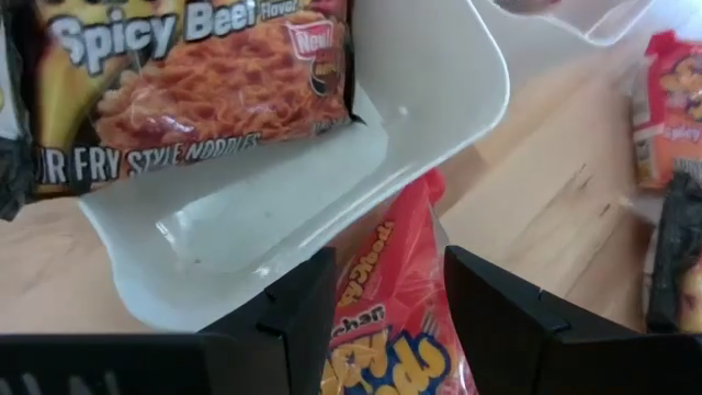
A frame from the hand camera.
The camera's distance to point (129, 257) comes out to 5.6 in.
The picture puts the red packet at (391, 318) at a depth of 5.3 in.
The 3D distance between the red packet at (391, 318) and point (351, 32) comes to 5.4 in.
